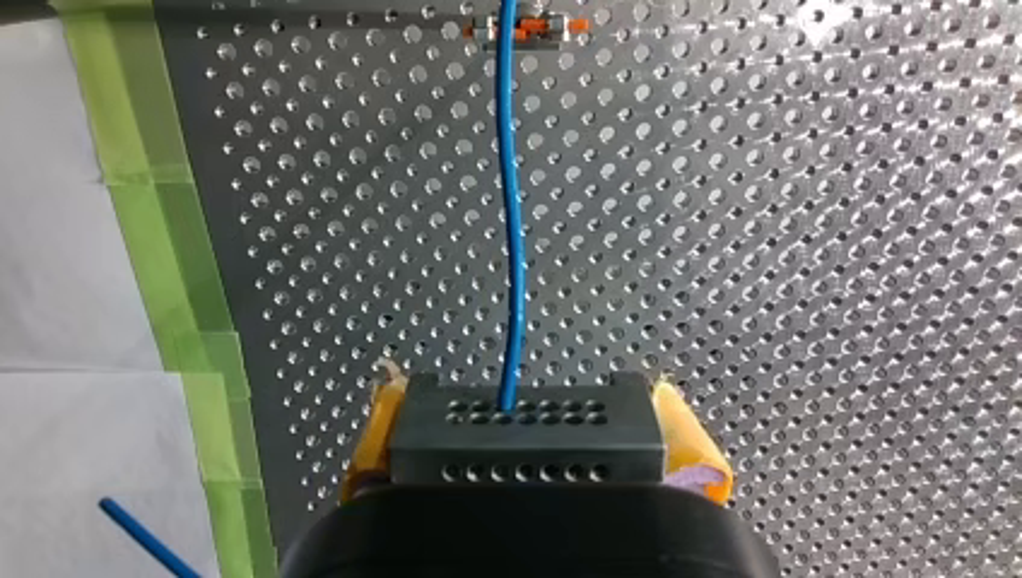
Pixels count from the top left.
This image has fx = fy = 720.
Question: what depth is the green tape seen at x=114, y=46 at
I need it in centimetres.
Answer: 38.7

